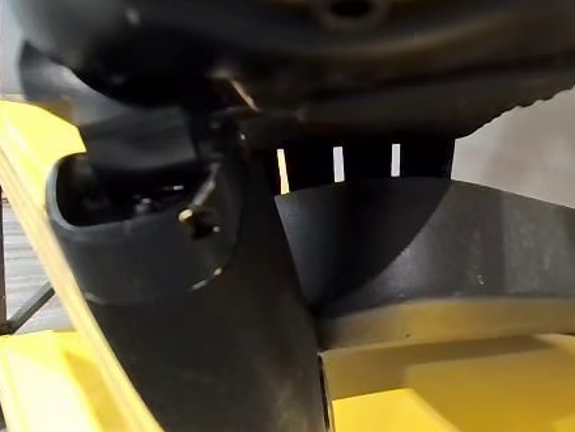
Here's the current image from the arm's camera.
[request] Quick one: depth of the spot at pixel (5, 327)? Spell it out.
[reply] Seven hundred forty-six millimetres
[request] Give an estimate of the distance between the spot at pixel (523, 252) and the spot at pixel (5, 327). Spell it out.
[reply] Eight hundred seventy-nine millimetres
[request] distance camera the spot at pixel (523, 252)
Spell it out.
[reply] Ninety-one millimetres
[request] How much distance separates the camera from the spot at pixel (248, 367)? Spell it out.
[reply] Sixty-four millimetres
[request] Quick one: depth of the spot at pixel (441, 203)? Spell it out.
[reply] Eighty-six millimetres
